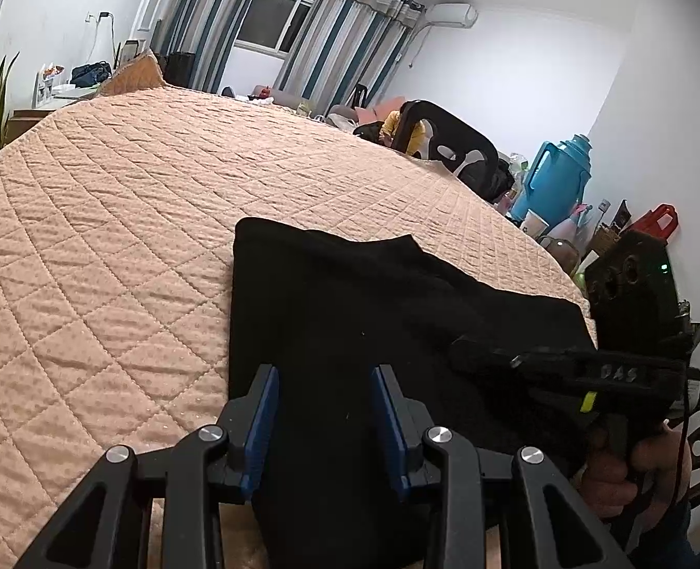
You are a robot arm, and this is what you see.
Compute the depth of point <325, 255> in camera coordinates.
Options: 10 cm | 5 cm | 20 cm

20 cm

From this vantage point, how far off is point <339, 57>?
Options: 1029 cm | 599 cm | 349 cm

349 cm

Point <367, 148> and point <200, 350>: which one is nearer to the camera?
Options: point <200, 350> | point <367, 148>

point <200, 350>

ok so point <410, 404> and point <469, 416>, which one is further away from the camera in this shot
Options: point <410, 404> | point <469, 416>

point <469, 416>

